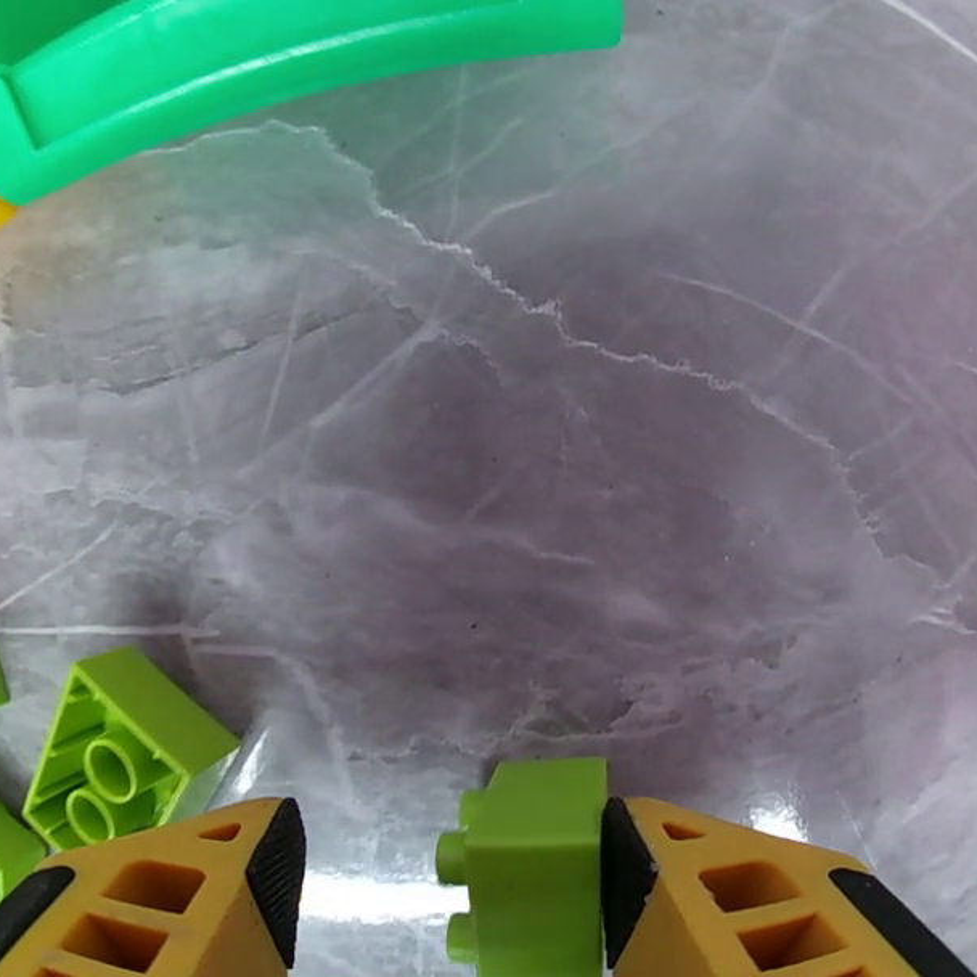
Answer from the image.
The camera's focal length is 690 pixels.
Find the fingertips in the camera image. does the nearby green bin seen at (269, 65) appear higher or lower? Higher.
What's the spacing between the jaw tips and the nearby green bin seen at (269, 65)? 12.0 centimeters.
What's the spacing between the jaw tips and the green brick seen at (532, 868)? 1.3 centimeters.
